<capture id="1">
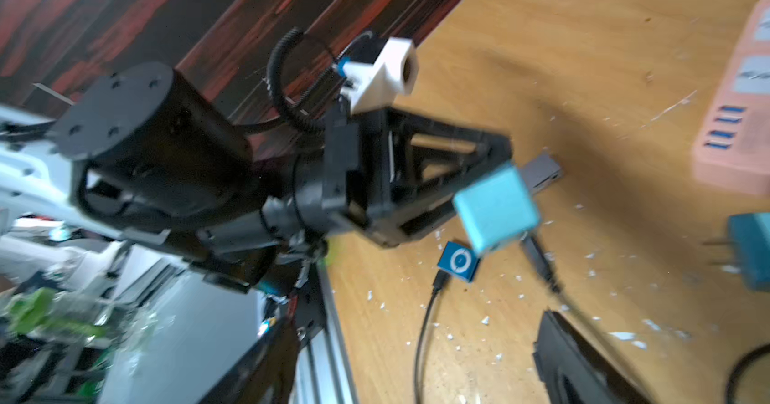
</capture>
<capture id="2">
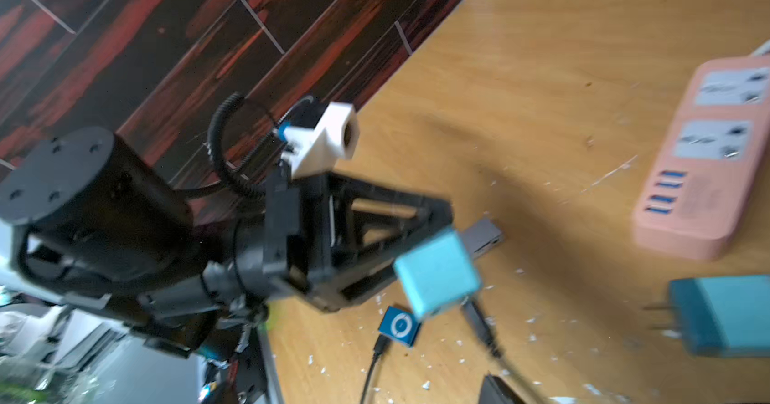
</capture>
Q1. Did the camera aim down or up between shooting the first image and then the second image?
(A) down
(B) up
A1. B

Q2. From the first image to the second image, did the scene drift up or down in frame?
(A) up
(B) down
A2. B

